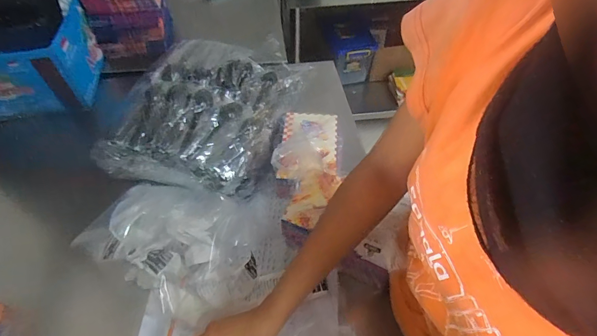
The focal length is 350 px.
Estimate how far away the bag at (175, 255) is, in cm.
56.4
